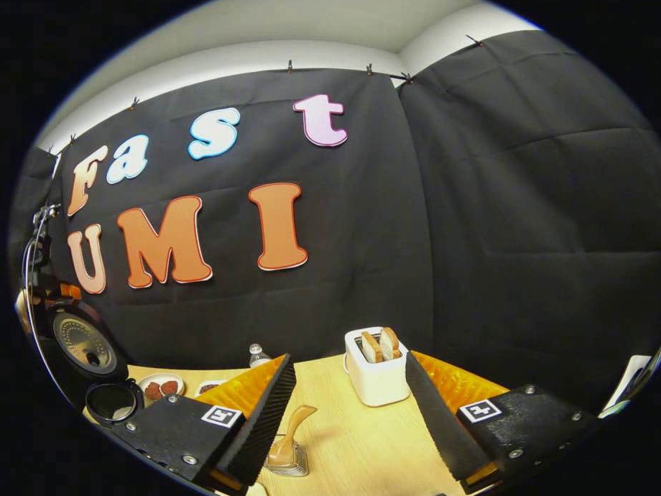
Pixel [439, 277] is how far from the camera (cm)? Approximately 77.0 centimetres
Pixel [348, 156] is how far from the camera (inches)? Approximately 29.8 inches
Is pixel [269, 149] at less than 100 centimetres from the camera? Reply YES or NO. YES
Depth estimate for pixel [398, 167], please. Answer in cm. Approximately 79.0 centimetres
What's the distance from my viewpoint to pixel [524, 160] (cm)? Approximately 44.7 centimetres
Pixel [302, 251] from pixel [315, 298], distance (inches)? Approximately 7.3 inches
